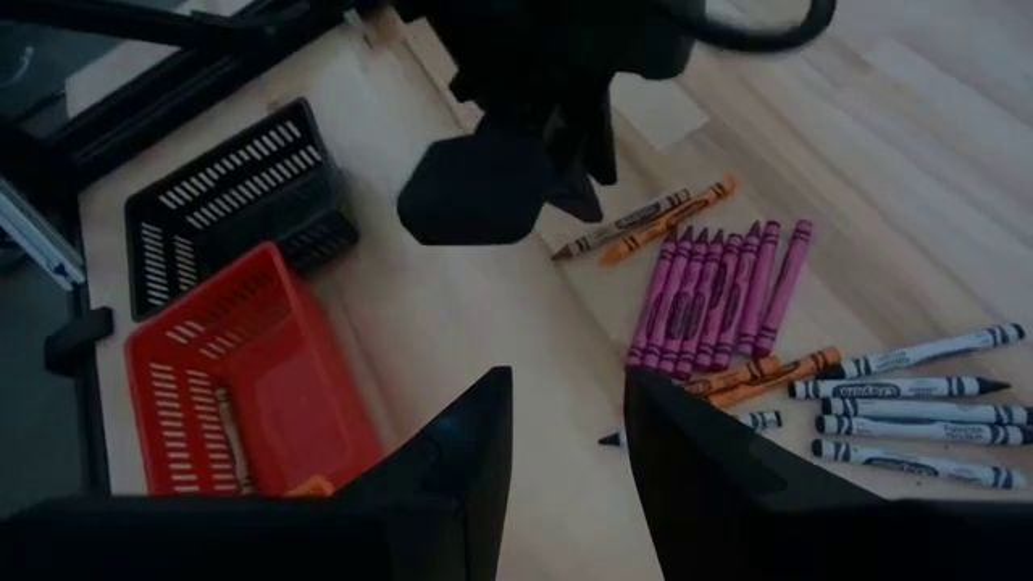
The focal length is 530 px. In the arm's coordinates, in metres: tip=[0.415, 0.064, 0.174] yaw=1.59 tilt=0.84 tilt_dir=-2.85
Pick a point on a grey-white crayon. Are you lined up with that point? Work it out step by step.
Grey-white crayon: pixel (995, 476)
Where the gripper would land if lowered vertically: (642, 476)
Error right in the image ≈ 0.149 m
Error up in the image ≈ -0.005 m
Image right, in the arm's axes = (cos(yaw), sin(yaw)) = (cos(1.59), sin(1.59)) = (-0.019, 1.000)
Image up, in the arm's axes = (-sin(yaw), cos(yaw)) = (-1.000, -0.019)
Move = error right · image right + error up · image up = 0.149 · (-0.019, 1.000) + (-0.005) · (-1.000, -0.019) = (0.002, 0.149) m
New position = tip + move = (0.415, 0.064) + (0.002, 0.149) = (0.417, 0.213) m
Distance to move = √(0.002² + 0.149²) = 0.149 m
Lined up (within 0.02 m)? 0.149 ≥ 0.02, so no
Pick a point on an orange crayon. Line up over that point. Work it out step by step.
Orange crayon: pixel (727, 186)
Where the gripper would land if lowered vertically: (642, 476)
Error right in the image ≈ 0.066 m
Error up in the image ≈ 0.164 m
Image right, in the arm's axes = (cos(yaw), sin(yaw)) = (cos(1.59), sin(1.59)) = (-0.019, 1.000)
Image up, in the arm's axes = (-sin(yaw), cos(yaw)) = (-1.000, -0.019)
Move = error right · image right + error up · image up = 0.066 · (-0.019, 1.000) + 0.164 · (-1.000, -0.019) = (-0.165, 0.063) m
New position = tip + move = (0.415, 0.064) + (-0.165, 0.063) = (0.250, 0.127) m
Distance to move = √((-0.165)² + 0.063²) = 0.177 m
Already lined up (within 0.02 m)? 0.177 ≥ 0.02, so no
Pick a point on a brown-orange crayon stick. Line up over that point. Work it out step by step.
Brown-orange crayon stick: pixel (804, 368)
Where the gripper would land if lowered vertically: (642, 476)
Error right in the image ≈ 0.085 m
Error up in the image ≈ 0.048 m
Image right, in the arm's axes = (cos(yaw), sin(yaw)) = (cos(1.59), sin(1.59)) = (-0.019, 1.000)
Image up, in the arm's axes = (-sin(yaw), cos(yaw)) = (-1.000, -0.019)
Move = error right · image right + error up · image up = 0.085 · (-0.019, 1.000) + 0.048 · (-1.000, -0.019) = (-0.050, 0.084) m
New position = tip + move = (0.415, 0.064) + (-0.050, 0.084) = (0.365, 0.148) m
Distance to move = √((-0.050)² + 0.084²) = 0.098 m
Already lined up (within 0.02 m)? 0.098 ≥ 0.02, so no
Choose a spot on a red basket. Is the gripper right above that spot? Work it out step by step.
Red basket: pixel (242, 339)
Where the gripper would land if lowered vertically: (642, 476)
Error right in the image ≈ -0.256 m
Error up in the image ≈ 0.094 m
Image right, in the arm's axes = (cos(yaw), sin(yaw)) = (cos(1.59), sin(1.59)) = (-0.019, 1.000)
Image up, in the arm's axes = (-sin(yaw), cos(yaw)) = (-1.000, -0.019)
Move = error right · image right + error up · image up = -0.256 · (-0.019, 1.000) + 0.094 · (-1.000, -0.019) = (-0.089, -0.258) m
New position = tip + move = (0.415, 0.064) + (-0.089, -0.258) = (0.326, -0.194) m
Distance to move = √((-0.089)² + (-0.258)²) = 0.273 m
Lined up (within 0.02 m)? 0.273 ≥ 0.02, so no
